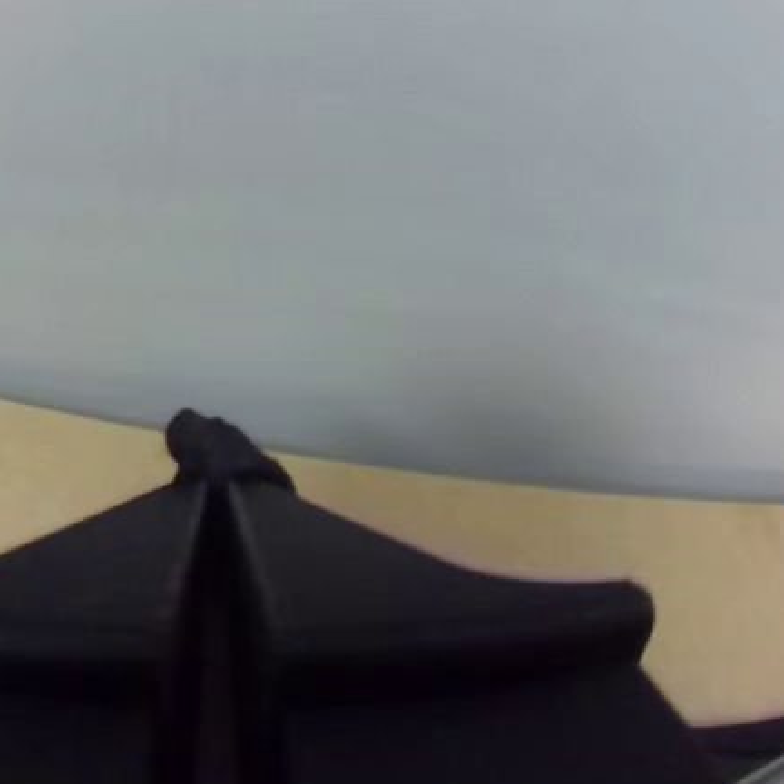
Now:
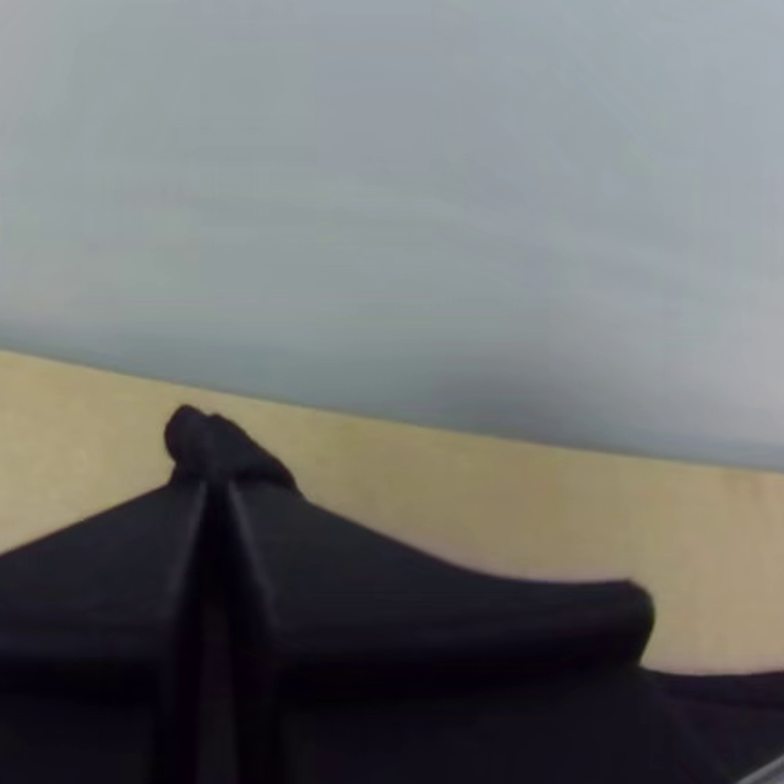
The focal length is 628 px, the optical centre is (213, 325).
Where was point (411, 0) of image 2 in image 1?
[405, 6]
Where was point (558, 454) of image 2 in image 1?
[563, 495]
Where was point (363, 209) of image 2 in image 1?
[354, 240]
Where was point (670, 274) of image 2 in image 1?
[684, 302]
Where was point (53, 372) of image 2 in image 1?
[22, 415]
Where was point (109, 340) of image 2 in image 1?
[82, 380]
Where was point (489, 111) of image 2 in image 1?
[492, 130]
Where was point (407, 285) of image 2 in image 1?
[402, 321]
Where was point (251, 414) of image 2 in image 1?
hidden
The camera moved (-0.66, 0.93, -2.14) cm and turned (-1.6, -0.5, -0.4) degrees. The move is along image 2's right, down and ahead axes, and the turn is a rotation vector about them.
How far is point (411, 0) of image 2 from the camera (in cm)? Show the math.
Same point in image 1: (405, 6)
Lens distortion: too large to triangulate
Depth by eye: about 17.5 cm
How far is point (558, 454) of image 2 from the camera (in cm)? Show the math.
Same point in image 1: (563, 495)
Lens distortion: too large to triangulate
Depth by eye: about 27.9 cm
